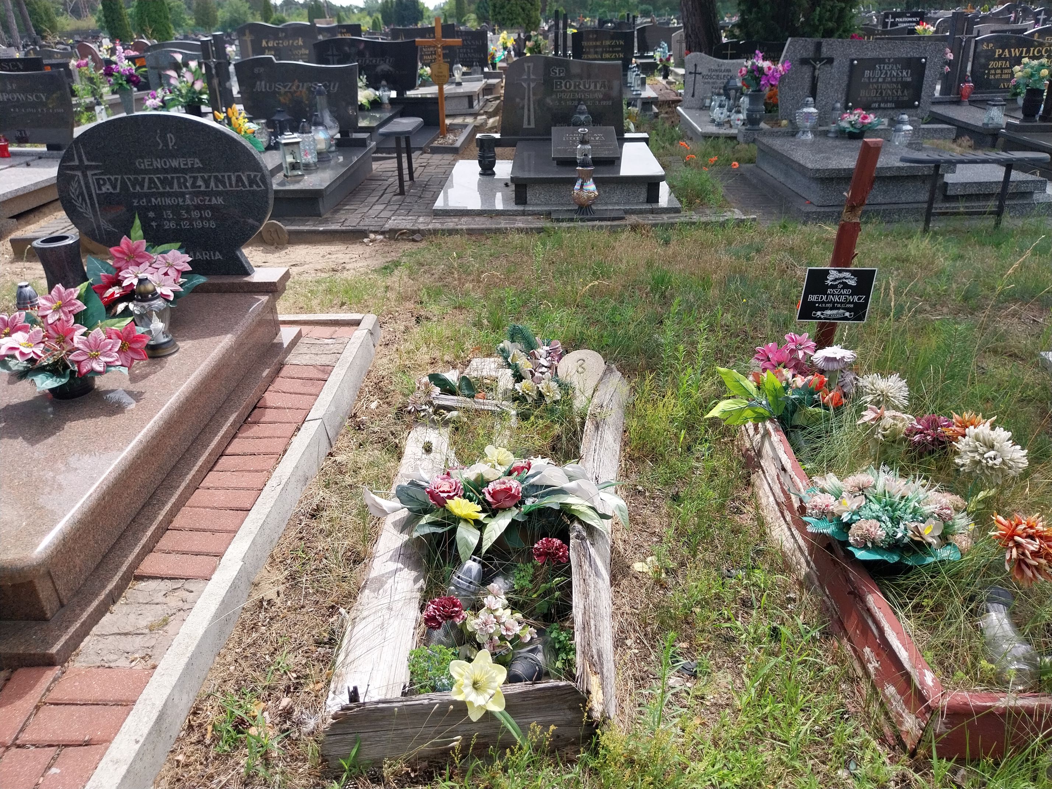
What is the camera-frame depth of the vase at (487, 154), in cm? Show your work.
Opposite edges: (486, 133), (486, 175)
Physical span across the view: about 35.6 cm
Span in pixels = 175 - 133 = 42 px
Focal length: about 790 px
Distance = focal length * physical span / span in pixels = 790 * 35.6 / 42 = 669.6 cm
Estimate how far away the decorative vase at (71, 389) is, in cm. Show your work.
Opposite edges: (49, 392), (95, 378)
Physical span across the view: about 15.5 cm
Span in pixels = sqrt((95 - 49)^2 + (392 - 378)^2) = 48 px
Distance = focal length * physical span / span in pixels = 790 * 15.5 / 48 = 255.1 cm
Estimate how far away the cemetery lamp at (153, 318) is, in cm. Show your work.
Opposite edges: (141, 274), (163, 356)
Physical span across the view: about 30.2 cm
Span in pixels = sqrt((163 - 141)^2 + (356 - 274)^2) = 85 px
Distance = focal length * physical span / span in pixels = 790 * 30.2 / 85 = 280.7 cm
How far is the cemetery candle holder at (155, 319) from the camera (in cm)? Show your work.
Opposite edges: (141, 275), (164, 356)
Physical span across the view: about 30.1 cm
Span in pixels = sqrt((164 - 141)^2 + (356 - 275)^2) = 84 px
Distance = focal length * physical span / span in pixels = 790 * 30.1 / 84 = 283.1 cm
